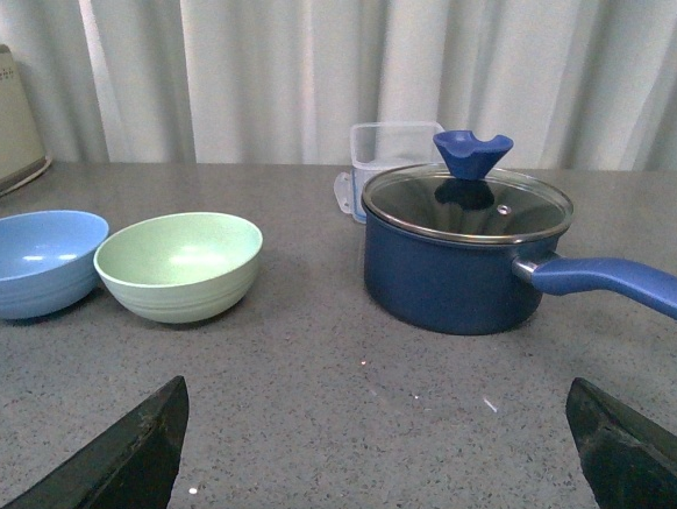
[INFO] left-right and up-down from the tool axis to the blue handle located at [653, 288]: right: 166 mm, down: 56 mm
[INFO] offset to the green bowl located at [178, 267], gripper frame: left: 148 mm, down: 129 mm, forward: 301 mm
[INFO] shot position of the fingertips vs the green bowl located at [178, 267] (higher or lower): lower
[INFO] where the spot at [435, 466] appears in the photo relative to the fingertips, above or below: below
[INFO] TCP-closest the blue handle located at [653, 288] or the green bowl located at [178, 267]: the blue handle
